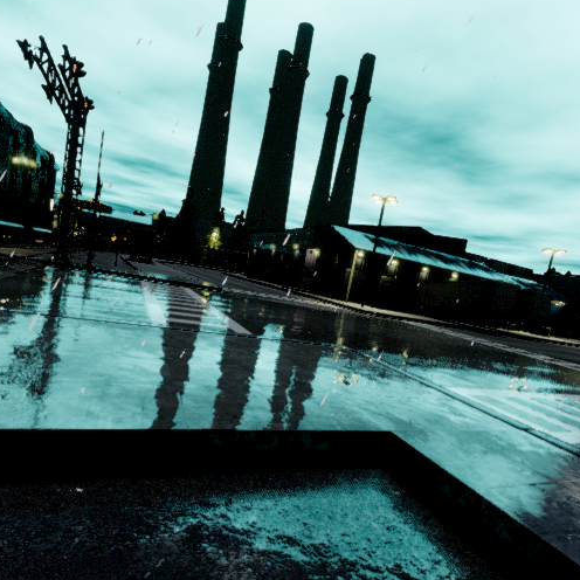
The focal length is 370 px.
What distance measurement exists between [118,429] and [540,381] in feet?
43.3

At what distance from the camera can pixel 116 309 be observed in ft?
36.1

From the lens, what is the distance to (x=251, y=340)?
861 centimetres

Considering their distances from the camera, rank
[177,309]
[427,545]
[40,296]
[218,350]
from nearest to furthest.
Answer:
[427,545] < [218,350] < [40,296] < [177,309]

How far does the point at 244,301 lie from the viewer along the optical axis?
21.4m

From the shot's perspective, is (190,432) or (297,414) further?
(297,414)

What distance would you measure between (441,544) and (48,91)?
22871 millimetres

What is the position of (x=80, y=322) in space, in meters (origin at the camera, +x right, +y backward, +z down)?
(-4.14, -7.28, 0.66)

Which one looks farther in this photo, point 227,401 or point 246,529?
point 227,401

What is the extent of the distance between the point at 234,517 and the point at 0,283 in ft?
41.1

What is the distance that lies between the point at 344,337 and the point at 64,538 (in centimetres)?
1207

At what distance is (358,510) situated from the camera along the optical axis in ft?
11.4

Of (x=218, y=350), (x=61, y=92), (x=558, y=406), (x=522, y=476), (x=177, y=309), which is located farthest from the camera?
(x=61, y=92)

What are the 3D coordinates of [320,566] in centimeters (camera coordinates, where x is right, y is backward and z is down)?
(23, -268, 210)

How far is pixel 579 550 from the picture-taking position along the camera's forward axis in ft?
8.97

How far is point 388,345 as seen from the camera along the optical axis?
14013mm

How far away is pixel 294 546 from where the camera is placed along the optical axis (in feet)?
9.30

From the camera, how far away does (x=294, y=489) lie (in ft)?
12.0

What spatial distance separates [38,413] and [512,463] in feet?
16.4

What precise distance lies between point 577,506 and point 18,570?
4.59m

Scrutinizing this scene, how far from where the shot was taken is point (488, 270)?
48.8m

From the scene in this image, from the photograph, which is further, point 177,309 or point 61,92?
point 61,92

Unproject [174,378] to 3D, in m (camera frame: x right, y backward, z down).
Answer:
(-1.57, -4.97, 1.22)
